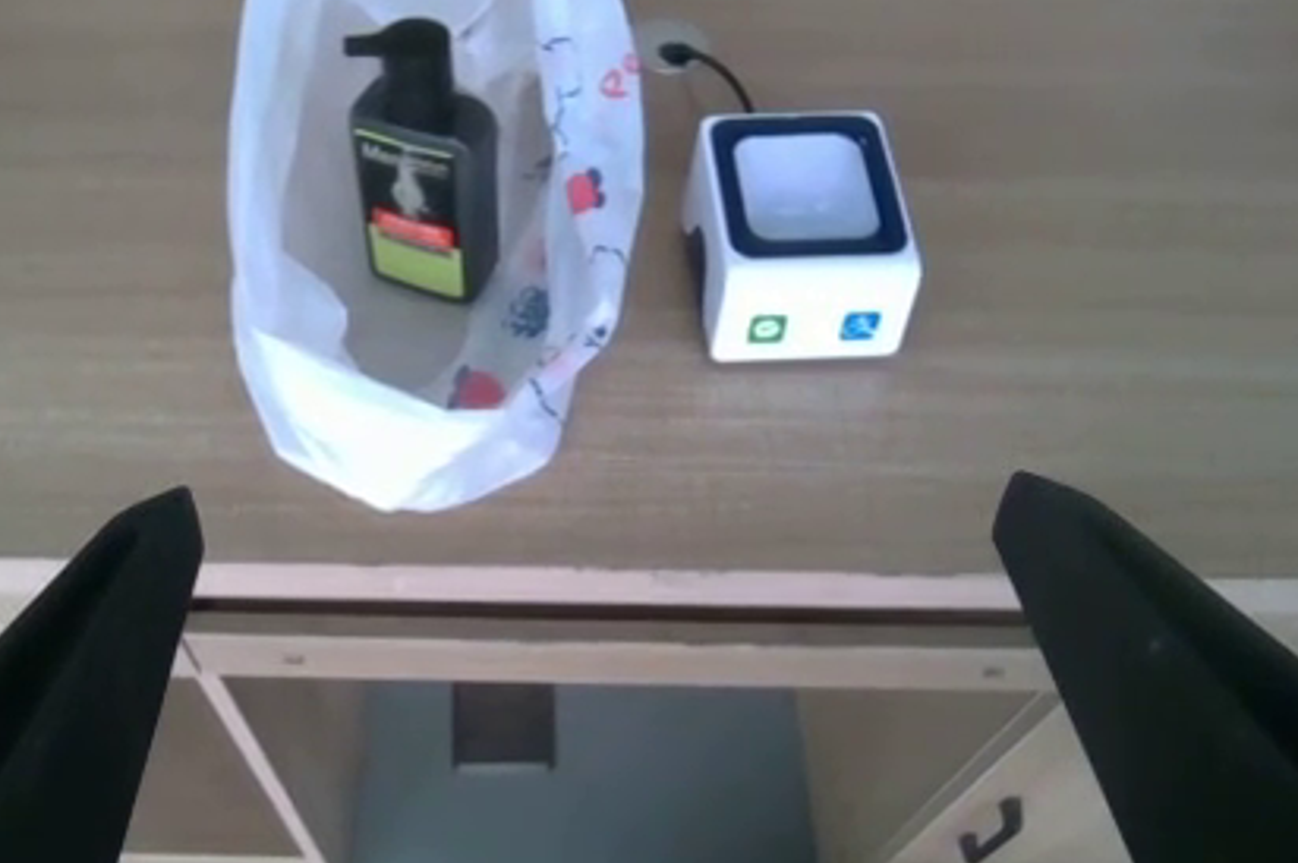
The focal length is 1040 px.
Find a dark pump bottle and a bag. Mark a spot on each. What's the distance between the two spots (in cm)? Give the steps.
Dark pump bottle: pixel (423, 130), depth: about 45.2 cm
Bag: pixel (445, 429), depth: about 38.5 cm
Offset in the image plane: about 14.1 cm
Depth offset = 45.2 - 38.5 = 6.7 cm
Total distance = sqrt(offset in the image plane^2 + depth offset^2) = sqrt(14.1^2 + 6.7^2) = 15.6 cm
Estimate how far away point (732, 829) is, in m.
1.107
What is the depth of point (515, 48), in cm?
57.8
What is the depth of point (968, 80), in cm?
63.7
